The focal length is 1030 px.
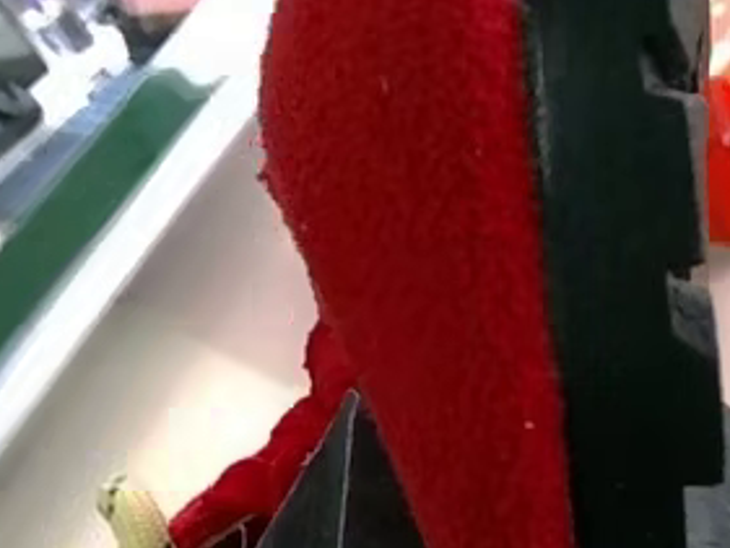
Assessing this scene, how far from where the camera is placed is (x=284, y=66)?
2.65 inches

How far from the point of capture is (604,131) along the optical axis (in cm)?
5.9

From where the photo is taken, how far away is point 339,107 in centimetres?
6.3

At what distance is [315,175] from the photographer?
6.5 centimetres

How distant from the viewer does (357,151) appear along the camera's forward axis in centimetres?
6.3

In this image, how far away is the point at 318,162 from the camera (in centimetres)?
6.5

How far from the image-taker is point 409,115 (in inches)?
2.38

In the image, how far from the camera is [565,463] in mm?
59

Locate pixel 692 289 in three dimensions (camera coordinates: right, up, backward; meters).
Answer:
(0.019, -0.001, -0.058)

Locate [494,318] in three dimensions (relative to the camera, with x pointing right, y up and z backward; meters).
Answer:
(0.008, -0.003, -0.059)

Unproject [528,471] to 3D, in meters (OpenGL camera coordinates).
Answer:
(0.010, -0.011, -0.059)

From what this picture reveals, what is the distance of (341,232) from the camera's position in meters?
0.06
